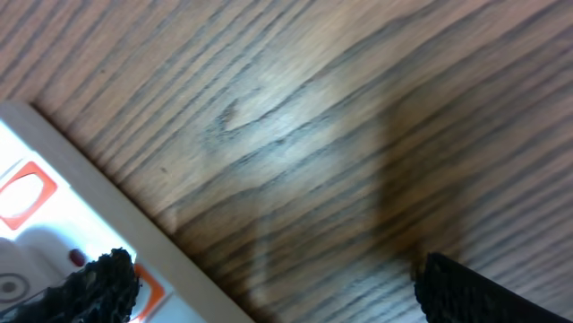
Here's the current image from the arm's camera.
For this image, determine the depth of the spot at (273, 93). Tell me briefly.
The distance from the camera to the spot at (273, 93) is 10.5 centimeters.
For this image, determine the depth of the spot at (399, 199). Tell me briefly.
The distance from the camera to the spot at (399, 199) is 10.1 centimeters.
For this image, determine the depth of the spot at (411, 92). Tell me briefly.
The distance from the camera to the spot at (411, 92) is 9.6 centimeters.
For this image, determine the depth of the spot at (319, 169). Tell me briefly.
The distance from the camera to the spot at (319, 169) is 10.5 centimeters.
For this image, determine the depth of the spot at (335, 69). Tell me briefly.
The distance from the camera to the spot at (335, 69) is 10.0 centimeters.
